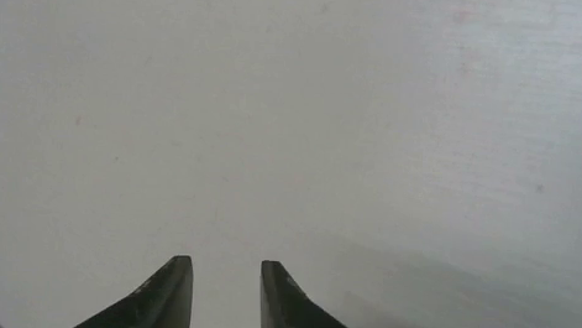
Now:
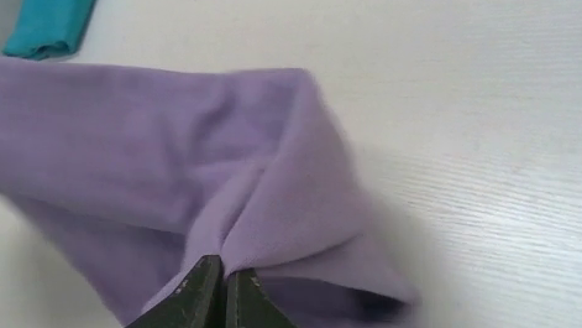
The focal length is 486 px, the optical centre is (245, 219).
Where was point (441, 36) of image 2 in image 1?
out of view
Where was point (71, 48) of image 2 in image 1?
out of view
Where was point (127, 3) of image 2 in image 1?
out of view
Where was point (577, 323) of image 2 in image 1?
out of view
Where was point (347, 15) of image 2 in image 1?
out of view
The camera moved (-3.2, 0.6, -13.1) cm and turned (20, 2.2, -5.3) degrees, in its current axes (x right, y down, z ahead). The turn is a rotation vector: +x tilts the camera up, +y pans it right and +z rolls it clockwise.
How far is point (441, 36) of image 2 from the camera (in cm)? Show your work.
Match in image 1: out of view, so can't triangulate
Depth by eye ≈ 37.4 cm
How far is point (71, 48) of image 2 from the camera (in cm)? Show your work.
Match in image 1: out of view, so can't triangulate
Depth by eye ≈ 68.3 cm
